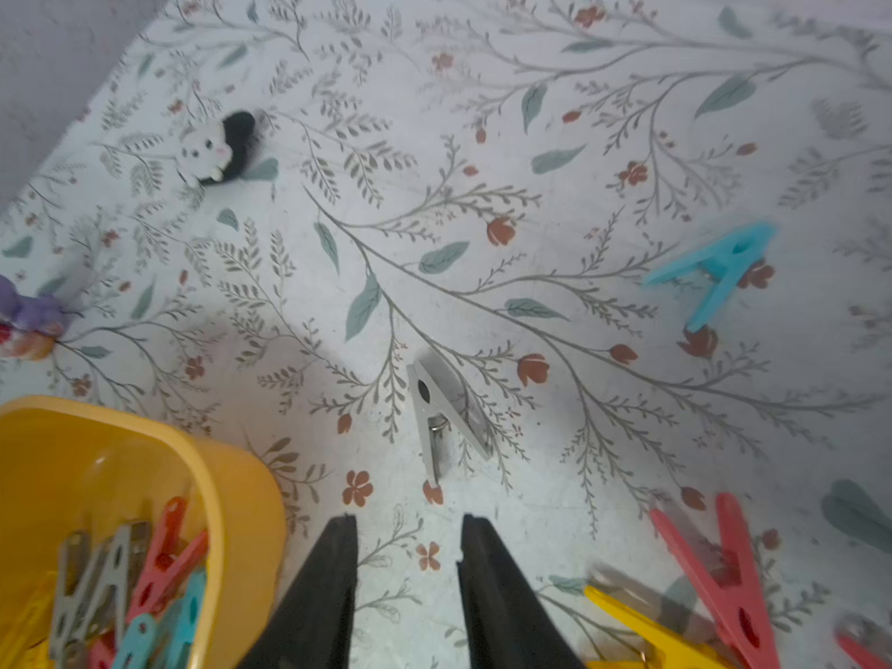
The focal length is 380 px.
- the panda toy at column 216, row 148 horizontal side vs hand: left
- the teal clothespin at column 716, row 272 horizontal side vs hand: right
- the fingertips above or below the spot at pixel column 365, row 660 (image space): above
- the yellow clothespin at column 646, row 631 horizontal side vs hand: right
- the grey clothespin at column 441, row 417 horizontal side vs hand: right
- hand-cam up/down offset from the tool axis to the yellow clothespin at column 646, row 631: down by 3 in
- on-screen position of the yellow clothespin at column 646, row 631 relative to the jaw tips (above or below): below
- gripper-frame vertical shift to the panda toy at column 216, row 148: up by 3 in
